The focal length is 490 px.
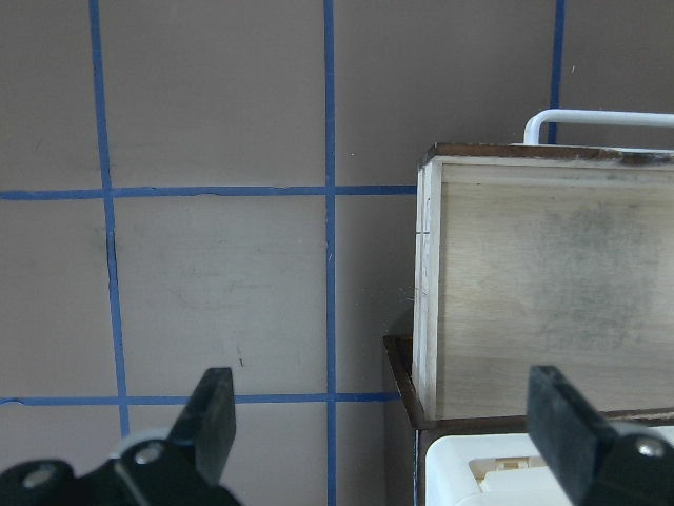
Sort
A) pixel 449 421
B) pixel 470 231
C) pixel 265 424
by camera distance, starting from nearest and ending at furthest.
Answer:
pixel 449 421 < pixel 470 231 < pixel 265 424

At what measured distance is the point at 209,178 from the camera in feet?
1.73

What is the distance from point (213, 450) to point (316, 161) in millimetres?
431

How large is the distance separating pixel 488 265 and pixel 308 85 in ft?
0.86

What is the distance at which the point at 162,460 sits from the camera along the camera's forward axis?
0.316 ft

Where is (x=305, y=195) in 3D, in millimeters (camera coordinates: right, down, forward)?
(-42, -61, 533)

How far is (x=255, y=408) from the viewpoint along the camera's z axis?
565 mm

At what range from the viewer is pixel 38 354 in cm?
55.0

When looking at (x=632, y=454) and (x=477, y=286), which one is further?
(x=477, y=286)

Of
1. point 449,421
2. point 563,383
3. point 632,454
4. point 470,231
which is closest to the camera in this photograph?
point 632,454

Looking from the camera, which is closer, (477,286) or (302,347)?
(477,286)

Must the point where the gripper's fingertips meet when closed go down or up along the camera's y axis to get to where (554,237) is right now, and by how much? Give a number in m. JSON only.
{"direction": "up", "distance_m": 0.051}

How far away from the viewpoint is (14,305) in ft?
1.78

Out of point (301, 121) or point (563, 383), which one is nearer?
point (563, 383)

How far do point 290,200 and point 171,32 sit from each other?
21.0cm

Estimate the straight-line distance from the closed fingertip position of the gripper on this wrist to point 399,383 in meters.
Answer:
0.28

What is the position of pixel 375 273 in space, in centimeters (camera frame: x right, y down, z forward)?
(3.4, 2.4, 54.7)

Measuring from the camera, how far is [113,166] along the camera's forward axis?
523mm

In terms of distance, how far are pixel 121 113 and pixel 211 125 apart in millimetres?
94

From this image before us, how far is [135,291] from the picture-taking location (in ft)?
1.78

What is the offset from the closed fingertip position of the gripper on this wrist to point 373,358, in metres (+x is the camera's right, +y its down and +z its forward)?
(0.021, 0.083, 0.401)

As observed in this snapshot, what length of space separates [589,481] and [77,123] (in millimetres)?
568

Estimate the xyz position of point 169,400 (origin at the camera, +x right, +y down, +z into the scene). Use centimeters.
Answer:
(-20.1, 16.9, 56.2)

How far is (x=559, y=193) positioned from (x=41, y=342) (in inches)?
22.09

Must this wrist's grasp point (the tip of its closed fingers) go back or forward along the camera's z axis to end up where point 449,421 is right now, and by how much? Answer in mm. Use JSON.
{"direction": "forward", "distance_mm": 201}

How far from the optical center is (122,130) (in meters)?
0.52

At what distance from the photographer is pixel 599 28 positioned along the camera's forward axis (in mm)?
516
